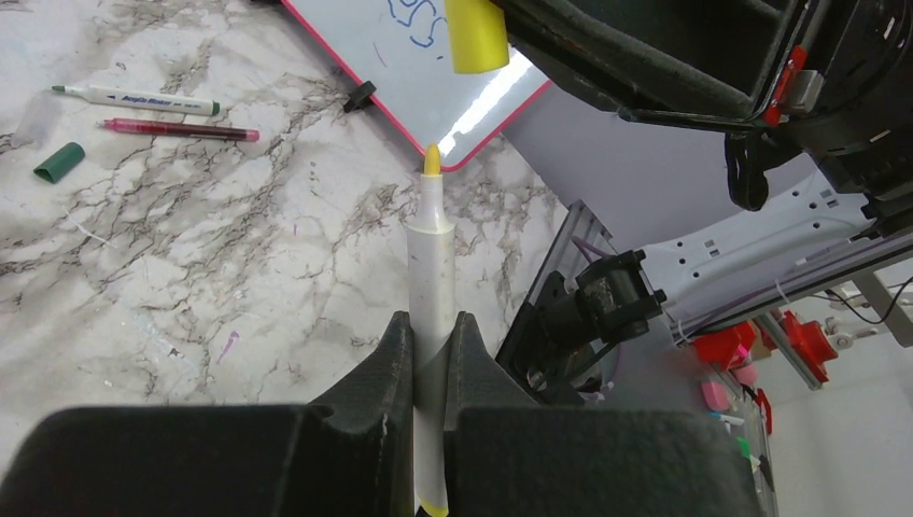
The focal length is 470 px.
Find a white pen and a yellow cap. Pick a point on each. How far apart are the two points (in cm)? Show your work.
White pen: pixel (99, 96), depth ≈ 34.0 cm
Yellow cap: pixel (477, 27), depth ≈ 9.5 cm
Offset across the image ≈ 28.0 cm
Depth offset = 34.0 − 9.5 = 24.5 cm
Total distance = √(offset across the image² + depth offset²) = √(28.0² + 24.5²) = 37.2 cm
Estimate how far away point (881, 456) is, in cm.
213.2
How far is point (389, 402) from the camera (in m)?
0.08
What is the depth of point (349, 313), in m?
0.41
